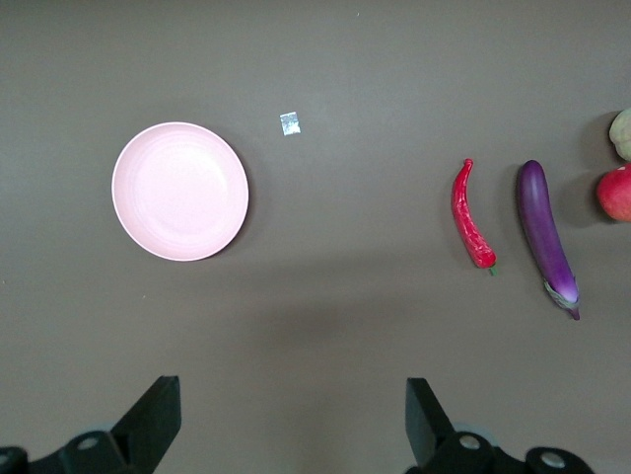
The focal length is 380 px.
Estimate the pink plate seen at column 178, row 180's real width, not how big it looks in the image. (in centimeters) About 19.4 centimeters.
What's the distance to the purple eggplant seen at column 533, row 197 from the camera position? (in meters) That's 0.529 meters.
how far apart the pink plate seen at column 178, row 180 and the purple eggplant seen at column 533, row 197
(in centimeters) I get 50.7 centimeters.
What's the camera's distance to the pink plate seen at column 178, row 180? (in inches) Maybe 22.0 inches.
